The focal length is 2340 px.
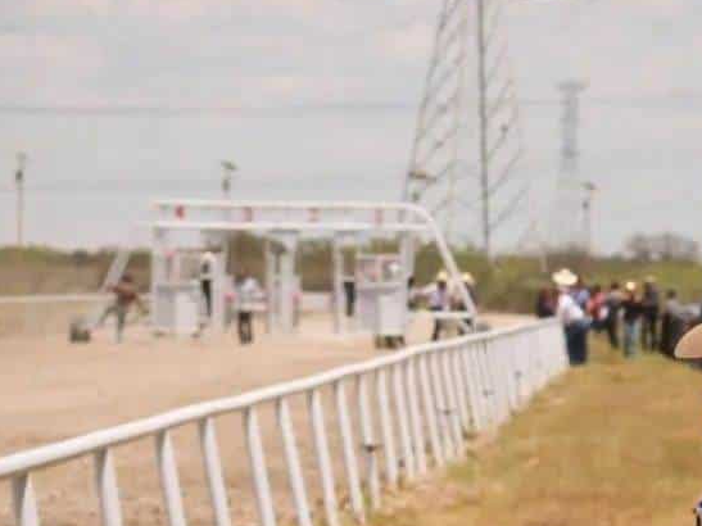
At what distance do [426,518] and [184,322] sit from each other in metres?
34.4

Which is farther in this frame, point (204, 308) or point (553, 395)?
point (204, 308)

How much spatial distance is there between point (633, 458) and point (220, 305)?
31055 millimetres

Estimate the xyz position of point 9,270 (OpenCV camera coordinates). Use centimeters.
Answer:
(-1151, 25, 8056)

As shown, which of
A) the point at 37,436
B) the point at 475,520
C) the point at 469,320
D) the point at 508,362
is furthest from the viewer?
the point at 469,320

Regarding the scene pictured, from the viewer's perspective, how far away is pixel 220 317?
5050 centimetres

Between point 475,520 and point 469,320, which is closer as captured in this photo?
point 475,520

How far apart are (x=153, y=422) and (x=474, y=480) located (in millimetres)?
9183

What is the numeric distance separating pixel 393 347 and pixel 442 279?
43.9ft

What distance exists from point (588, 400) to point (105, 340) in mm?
18064

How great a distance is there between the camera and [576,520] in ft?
48.3

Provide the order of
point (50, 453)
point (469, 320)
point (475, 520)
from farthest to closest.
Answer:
point (469, 320), point (475, 520), point (50, 453)

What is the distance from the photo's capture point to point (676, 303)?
233 ft

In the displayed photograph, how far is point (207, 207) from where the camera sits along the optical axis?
169 ft

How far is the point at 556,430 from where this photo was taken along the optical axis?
24794mm

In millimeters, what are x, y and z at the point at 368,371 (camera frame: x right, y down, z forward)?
(125, 757, 16344)

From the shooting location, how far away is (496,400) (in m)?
26.4

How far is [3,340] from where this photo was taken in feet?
154

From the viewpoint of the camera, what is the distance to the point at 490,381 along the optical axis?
26165 mm

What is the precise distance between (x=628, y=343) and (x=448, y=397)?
35.2 metres

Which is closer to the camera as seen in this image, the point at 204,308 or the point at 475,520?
the point at 475,520

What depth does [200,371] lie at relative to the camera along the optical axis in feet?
109

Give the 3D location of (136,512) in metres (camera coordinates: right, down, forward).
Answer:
(-1.28, 1.50, 14.16)
